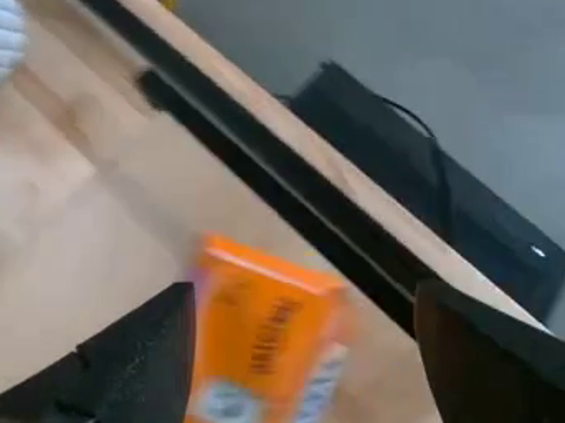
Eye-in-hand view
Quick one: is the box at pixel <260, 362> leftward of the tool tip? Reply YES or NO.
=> YES
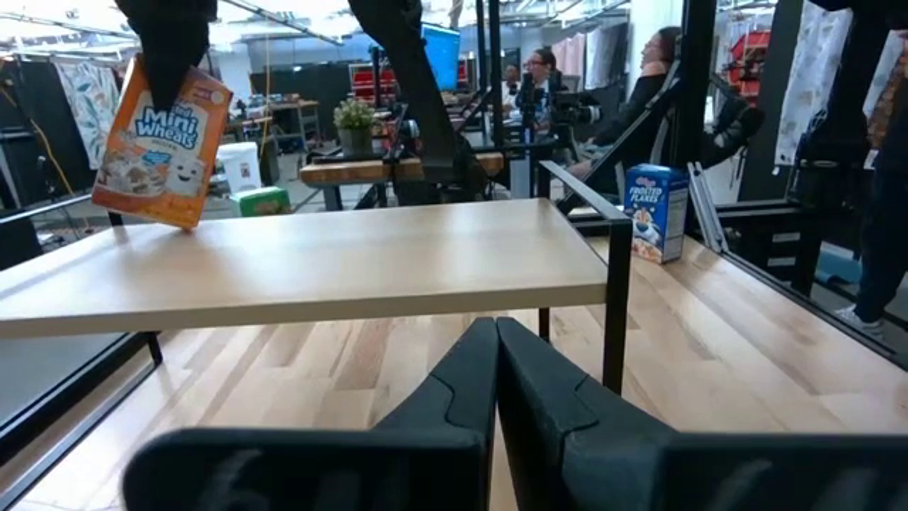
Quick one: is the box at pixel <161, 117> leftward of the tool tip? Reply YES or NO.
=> YES
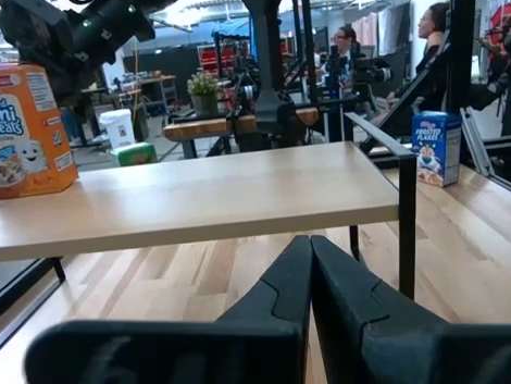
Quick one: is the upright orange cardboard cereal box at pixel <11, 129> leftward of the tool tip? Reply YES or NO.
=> YES
